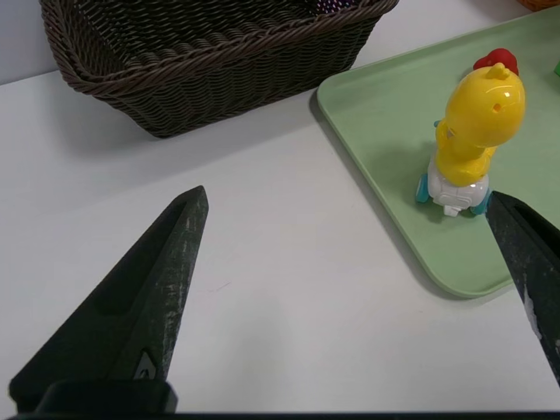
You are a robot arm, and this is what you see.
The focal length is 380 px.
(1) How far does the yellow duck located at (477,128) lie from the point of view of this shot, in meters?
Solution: 0.237
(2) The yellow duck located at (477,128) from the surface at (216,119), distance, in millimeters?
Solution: 250
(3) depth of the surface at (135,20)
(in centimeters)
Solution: 42.5
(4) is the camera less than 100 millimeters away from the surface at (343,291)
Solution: no
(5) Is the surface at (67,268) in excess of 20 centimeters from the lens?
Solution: yes
